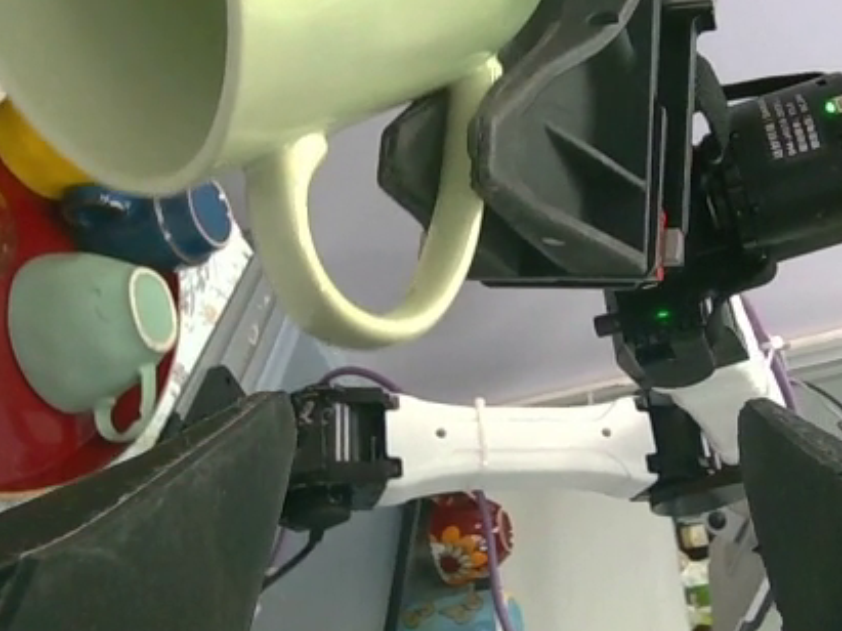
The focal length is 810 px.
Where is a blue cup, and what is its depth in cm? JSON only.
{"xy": [171, 232], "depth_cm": 49.0}
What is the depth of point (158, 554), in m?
0.094
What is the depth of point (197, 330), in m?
0.613
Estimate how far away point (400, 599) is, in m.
0.817
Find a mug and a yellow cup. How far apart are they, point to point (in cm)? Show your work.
Mug: pixel (93, 320), depth ≈ 43.6 cm
Yellow cup: pixel (29, 156), depth ≈ 45.6 cm
Offset across the image ≈ 10.5 cm
Depth offset = 45.6 − 43.6 = 2.0 cm
Straight-line distance = √(offset across the image² + depth offset²) = √(10.5² + 2.0²) = 10.7 cm
